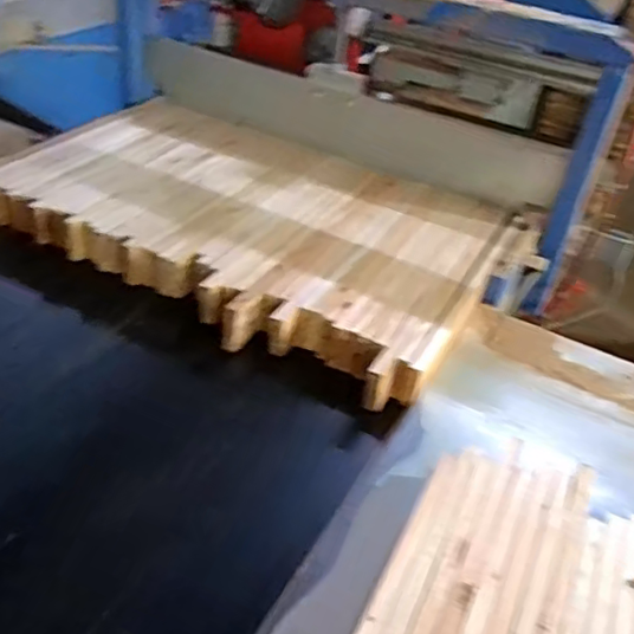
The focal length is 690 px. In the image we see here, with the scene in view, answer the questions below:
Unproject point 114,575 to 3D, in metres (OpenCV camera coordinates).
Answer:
(-0.191, 0.243, 0.643)

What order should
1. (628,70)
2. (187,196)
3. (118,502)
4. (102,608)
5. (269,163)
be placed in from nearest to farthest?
(102,608)
(118,502)
(628,70)
(187,196)
(269,163)

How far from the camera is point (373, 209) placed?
1.158 m

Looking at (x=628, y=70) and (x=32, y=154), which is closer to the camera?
(x=628, y=70)

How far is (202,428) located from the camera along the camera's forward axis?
843mm

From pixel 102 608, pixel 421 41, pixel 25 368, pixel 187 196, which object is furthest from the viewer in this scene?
pixel 421 41

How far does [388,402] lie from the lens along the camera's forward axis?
2.923 feet

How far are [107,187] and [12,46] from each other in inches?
36.07

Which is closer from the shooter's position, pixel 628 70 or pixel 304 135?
pixel 628 70

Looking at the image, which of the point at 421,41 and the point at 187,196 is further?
the point at 421,41

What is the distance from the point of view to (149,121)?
53.56 inches

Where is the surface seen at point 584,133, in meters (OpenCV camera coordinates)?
(0.425, -0.292, 1.095)

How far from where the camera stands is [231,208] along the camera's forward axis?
3.660 feet

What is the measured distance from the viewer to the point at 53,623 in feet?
2.021

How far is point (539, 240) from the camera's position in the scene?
119.5 centimetres

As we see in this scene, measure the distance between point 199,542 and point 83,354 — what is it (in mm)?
349

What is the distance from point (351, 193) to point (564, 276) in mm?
400

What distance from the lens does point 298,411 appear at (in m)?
0.883

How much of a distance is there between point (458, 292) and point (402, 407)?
0.220 meters

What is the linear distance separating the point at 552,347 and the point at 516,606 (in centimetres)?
49.2

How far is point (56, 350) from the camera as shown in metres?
0.887

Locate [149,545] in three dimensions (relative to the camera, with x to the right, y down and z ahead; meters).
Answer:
(-0.162, 0.222, 0.663)

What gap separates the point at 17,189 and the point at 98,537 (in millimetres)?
653
